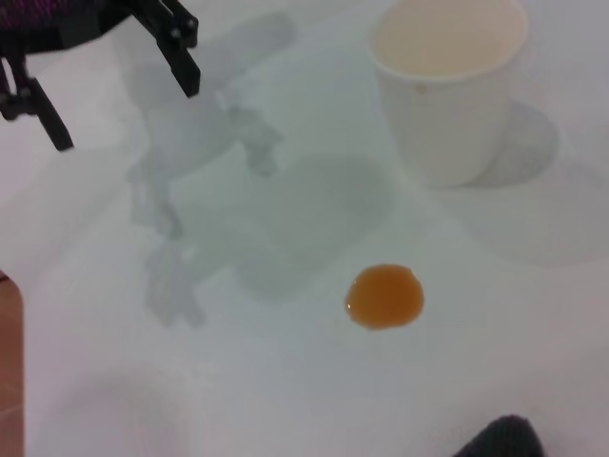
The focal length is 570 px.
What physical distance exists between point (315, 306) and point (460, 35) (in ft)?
0.515

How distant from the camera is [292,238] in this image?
12.80 inches

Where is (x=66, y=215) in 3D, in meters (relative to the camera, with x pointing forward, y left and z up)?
(0.368, 0.155, 0.009)

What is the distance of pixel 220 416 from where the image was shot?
26.8cm

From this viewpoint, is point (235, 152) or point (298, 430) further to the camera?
point (235, 152)

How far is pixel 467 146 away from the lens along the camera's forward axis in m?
0.302

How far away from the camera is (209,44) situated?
0.457 metres

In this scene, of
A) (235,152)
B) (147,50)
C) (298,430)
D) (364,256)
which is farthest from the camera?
(147,50)

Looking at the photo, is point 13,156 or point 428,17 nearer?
point 428,17

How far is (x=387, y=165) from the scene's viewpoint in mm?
347

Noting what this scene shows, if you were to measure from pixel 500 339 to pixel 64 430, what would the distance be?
21.0 centimetres

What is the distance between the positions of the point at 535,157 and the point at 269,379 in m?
0.193

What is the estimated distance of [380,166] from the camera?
13.67 inches

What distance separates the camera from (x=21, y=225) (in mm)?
370

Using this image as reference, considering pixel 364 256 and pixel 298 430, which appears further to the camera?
pixel 364 256

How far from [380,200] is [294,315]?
86 mm

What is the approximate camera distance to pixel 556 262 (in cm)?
28.7

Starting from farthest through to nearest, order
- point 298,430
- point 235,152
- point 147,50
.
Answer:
point 147,50
point 235,152
point 298,430

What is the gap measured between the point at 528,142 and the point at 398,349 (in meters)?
0.152

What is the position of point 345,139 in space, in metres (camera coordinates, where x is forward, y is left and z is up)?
(0.366, -0.022, 0.058)

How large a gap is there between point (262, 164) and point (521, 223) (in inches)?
6.27

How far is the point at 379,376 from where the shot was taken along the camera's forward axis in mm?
267

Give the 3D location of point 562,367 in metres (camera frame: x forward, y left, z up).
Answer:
(0.256, -0.111, -0.060)
